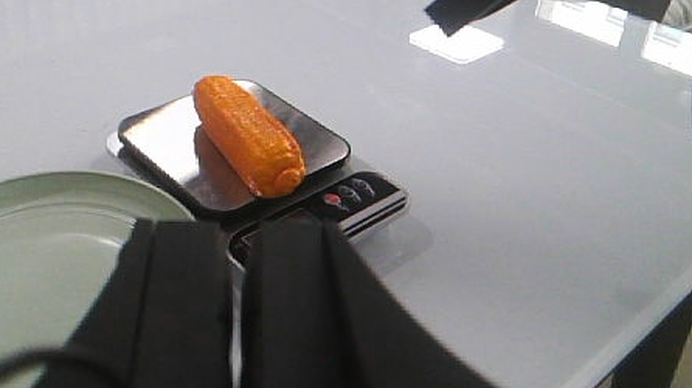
is the corn thinner than 3 centimeters across

no

